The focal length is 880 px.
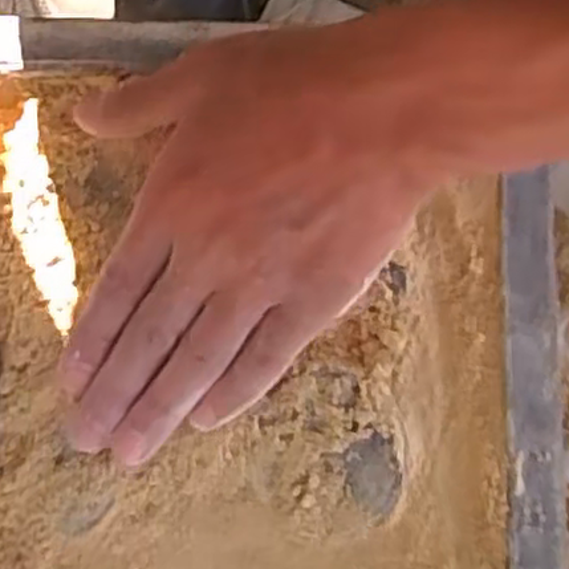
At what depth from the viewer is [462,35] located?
0.776ft

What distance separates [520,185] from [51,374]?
0.19 m

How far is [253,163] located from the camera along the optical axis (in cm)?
27.2

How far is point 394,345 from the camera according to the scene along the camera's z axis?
333 mm

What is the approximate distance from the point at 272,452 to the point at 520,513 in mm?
89

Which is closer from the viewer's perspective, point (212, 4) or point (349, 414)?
point (349, 414)

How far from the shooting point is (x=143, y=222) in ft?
0.97

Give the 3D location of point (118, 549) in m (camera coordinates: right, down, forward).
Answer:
(-0.060, 0.093, 0.335)

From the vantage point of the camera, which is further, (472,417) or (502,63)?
(472,417)

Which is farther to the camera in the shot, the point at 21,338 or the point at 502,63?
the point at 21,338

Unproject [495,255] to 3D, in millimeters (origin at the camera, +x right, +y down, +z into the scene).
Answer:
(79, -12, 333)

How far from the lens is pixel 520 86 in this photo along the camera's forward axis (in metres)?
0.23

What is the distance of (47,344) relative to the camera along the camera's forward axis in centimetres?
33.1

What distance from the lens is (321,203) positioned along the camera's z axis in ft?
0.89

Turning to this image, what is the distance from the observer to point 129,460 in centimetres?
32.0

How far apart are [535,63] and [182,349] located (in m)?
0.16

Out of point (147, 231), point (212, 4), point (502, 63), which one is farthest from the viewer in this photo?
point (212, 4)

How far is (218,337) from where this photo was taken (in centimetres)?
30.5

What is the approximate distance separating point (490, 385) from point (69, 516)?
0.515 feet

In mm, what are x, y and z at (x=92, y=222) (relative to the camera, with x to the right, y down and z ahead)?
(-74, -24, 339)

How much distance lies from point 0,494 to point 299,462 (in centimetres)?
10.6

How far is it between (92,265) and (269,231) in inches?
3.52

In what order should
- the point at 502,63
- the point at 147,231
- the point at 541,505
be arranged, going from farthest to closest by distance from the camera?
the point at 541,505 > the point at 147,231 > the point at 502,63
